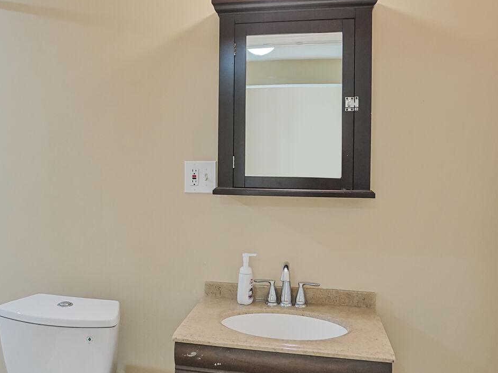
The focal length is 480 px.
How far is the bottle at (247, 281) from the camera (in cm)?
181.0
